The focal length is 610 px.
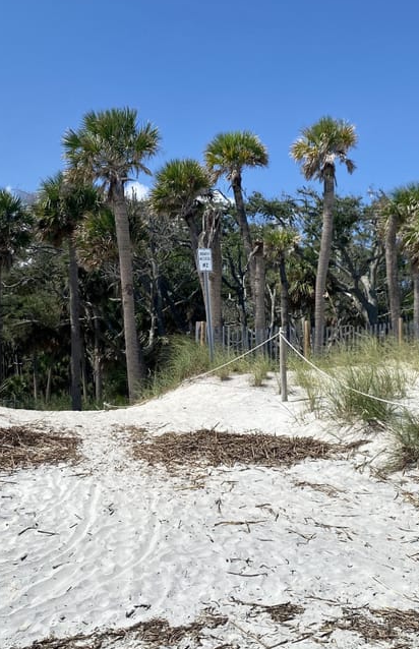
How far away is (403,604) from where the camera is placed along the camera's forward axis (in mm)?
3839

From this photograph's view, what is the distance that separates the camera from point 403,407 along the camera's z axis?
765 centimetres

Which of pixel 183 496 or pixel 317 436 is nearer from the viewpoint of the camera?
pixel 183 496

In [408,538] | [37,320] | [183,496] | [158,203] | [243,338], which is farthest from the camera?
[37,320]

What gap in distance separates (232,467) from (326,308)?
92.8 ft

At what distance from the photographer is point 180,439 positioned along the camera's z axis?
325 inches

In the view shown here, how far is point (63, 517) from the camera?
5.28 m

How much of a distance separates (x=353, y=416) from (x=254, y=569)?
13.3 ft

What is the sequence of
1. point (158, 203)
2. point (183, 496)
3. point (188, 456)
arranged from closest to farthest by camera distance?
1. point (183, 496)
2. point (188, 456)
3. point (158, 203)

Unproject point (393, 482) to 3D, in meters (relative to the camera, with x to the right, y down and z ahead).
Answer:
(1.91, 1.64, 6.28)

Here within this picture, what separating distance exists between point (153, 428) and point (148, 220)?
55.2ft

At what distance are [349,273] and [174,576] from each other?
27.8m

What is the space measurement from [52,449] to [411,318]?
3192 centimetres

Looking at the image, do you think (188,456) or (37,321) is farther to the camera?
(37,321)

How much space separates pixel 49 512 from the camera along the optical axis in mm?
5386

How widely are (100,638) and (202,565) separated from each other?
1.09 m

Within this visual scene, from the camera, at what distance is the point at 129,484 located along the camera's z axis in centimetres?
625

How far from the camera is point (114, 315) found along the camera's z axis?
3120 centimetres

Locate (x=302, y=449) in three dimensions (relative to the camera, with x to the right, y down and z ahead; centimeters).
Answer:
(115, 153, 747)

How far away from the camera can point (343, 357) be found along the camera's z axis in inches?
428

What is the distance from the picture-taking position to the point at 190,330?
93.0 feet

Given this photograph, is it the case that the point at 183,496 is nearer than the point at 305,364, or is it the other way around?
the point at 183,496

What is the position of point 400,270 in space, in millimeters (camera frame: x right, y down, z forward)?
(10591, -3026, 33396)
